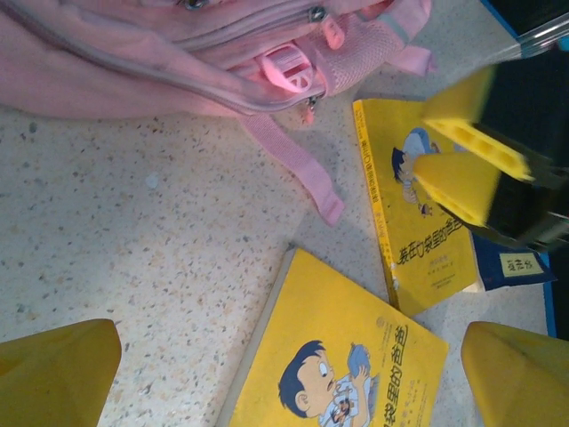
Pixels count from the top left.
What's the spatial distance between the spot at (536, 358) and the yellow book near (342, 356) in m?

0.212

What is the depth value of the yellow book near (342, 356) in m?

0.264

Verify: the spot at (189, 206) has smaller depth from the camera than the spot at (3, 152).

nope

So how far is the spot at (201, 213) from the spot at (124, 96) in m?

0.081

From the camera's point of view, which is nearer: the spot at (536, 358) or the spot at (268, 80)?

spot at (536, 358)

